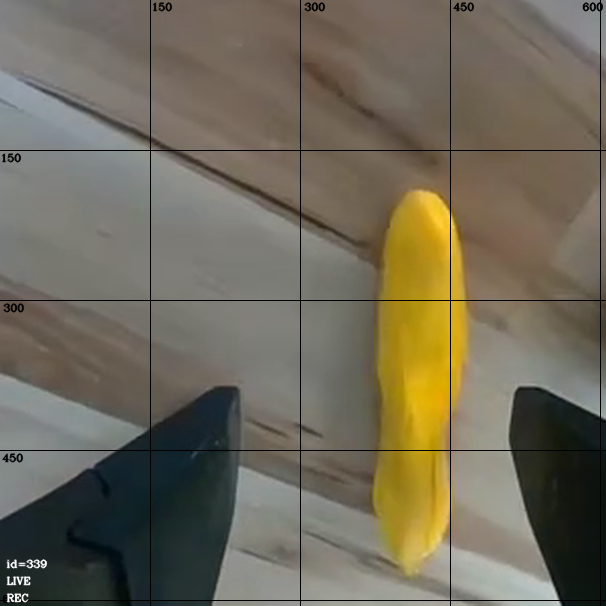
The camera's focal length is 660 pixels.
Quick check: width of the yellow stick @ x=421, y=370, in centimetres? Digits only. 1.4
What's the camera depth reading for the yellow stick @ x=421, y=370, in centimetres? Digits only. 10.5
